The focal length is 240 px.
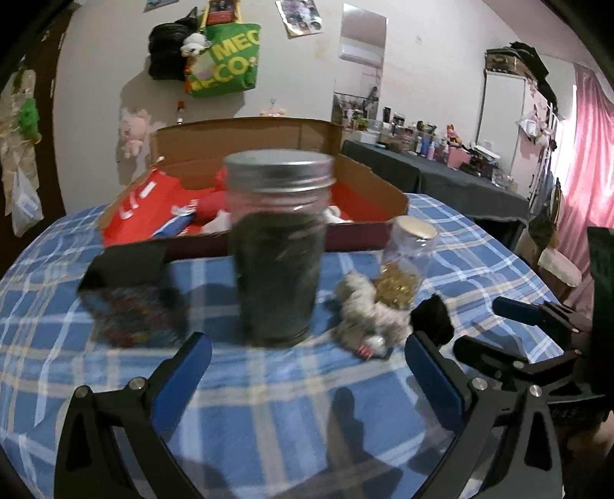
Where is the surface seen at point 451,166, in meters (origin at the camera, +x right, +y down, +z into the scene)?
(0.899, -0.624, 1.172)

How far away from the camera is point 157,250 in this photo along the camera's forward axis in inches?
5.46

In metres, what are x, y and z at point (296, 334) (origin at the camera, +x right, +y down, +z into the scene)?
(-0.008, 0.048, 0.162)

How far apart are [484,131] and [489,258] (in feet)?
6.144

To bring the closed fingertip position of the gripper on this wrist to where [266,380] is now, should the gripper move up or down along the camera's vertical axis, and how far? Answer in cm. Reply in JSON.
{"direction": "down", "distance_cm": 4.1}

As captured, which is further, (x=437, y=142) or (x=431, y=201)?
(x=437, y=142)

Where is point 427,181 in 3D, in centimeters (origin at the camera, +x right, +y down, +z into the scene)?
(43.8, -31.0, 74.3)

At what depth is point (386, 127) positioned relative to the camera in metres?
1.105

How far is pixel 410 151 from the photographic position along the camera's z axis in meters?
1.189

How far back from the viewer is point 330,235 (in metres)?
0.248

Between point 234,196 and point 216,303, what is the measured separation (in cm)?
11.6

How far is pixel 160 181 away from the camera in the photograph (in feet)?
1.144

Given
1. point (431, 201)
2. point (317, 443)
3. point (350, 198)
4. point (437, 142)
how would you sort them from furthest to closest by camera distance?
1. point (437, 142)
2. point (431, 201)
3. point (350, 198)
4. point (317, 443)

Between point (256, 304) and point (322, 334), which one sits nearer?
point (256, 304)

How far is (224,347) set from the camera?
157mm

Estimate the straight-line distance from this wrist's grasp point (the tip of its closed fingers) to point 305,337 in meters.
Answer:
0.046

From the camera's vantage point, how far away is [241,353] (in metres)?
0.152

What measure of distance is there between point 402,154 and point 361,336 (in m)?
1.176

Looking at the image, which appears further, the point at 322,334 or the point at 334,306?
the point at 334,306

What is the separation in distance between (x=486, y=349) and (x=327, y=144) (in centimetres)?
45.2

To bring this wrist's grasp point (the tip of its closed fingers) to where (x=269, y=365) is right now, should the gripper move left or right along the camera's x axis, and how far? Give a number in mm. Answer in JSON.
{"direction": "left", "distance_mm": 26}

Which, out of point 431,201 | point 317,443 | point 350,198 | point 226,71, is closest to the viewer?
point 317,443

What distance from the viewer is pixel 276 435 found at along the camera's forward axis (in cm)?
11.1

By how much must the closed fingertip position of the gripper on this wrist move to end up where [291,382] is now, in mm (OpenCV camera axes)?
(-10, 42, 12)

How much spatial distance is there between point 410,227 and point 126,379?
0.247m

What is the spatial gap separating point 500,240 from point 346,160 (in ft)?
5.200

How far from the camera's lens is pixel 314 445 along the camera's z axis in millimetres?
108
